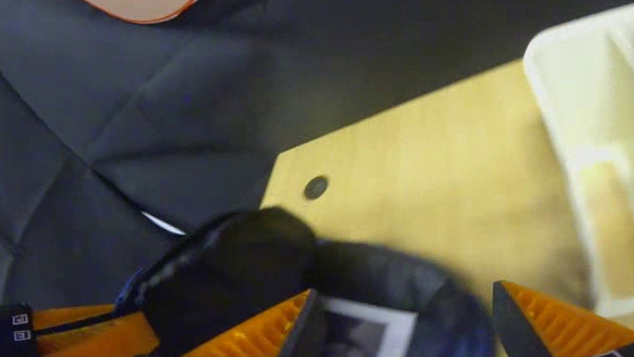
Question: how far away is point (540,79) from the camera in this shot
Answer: The camera is 243 millimeters from point (540,79).

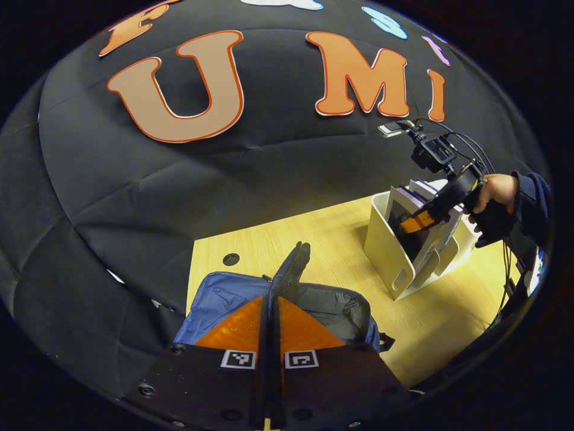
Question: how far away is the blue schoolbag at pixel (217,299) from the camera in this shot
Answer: The camera is 353 millimeters from the blue schoolbag at pixel (217,299).

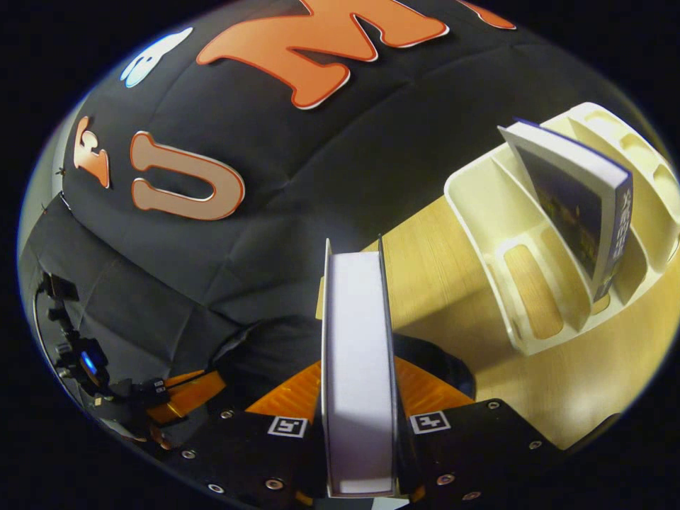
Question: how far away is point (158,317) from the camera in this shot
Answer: The camera is 559 millimeters from point (158,317).

